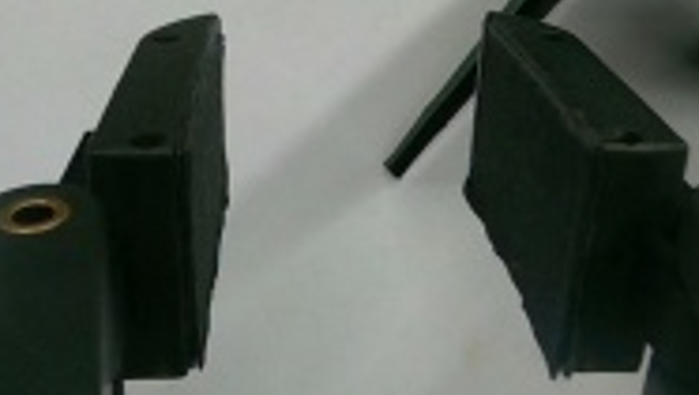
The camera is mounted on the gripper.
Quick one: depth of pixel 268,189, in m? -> 0.196
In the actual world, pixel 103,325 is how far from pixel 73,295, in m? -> 0.004
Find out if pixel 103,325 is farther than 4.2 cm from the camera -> Yes.
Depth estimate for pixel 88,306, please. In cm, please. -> 6.5
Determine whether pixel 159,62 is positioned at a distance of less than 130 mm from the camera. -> Yes.
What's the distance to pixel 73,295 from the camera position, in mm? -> 66
